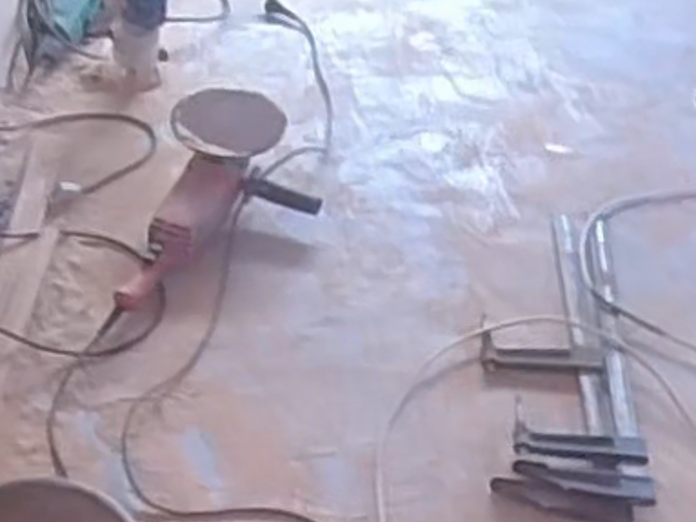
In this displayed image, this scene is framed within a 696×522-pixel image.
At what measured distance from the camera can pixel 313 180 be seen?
1.84 meters

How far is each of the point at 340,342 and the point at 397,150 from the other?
0.48 m

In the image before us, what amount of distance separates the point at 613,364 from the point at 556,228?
30.4cm

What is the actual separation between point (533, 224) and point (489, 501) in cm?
55.6

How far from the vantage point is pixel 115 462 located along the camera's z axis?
4.632 ft

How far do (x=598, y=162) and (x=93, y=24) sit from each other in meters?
0.94

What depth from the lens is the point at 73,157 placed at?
1839 millimetres

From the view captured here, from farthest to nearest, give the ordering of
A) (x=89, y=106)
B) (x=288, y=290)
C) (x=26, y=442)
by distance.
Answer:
1. (x=89, y=106)
2. (x=288, y=290)
3. (x=26, y=442)

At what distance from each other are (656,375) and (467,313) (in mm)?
275

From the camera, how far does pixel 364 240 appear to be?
1778 mm

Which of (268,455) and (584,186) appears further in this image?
(584,186)

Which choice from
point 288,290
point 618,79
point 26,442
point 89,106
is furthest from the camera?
point 618,79

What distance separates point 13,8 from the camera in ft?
6.47

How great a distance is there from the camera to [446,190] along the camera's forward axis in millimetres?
1892

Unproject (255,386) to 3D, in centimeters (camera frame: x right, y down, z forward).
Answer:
(-12.6, 17.0, 152.3)

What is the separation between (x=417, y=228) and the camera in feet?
5.91

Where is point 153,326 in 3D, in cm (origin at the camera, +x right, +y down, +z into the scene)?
(-26.9, 9.0, 154.9)

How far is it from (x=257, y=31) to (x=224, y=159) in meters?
0.50

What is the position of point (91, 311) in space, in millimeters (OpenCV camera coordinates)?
(-364, 72, 1586)

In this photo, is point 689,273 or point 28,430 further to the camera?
point 689,273

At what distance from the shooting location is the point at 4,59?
1.93 meters

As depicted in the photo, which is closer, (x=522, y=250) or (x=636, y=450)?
(x=636, y=450)

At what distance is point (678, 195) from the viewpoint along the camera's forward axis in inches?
75.37
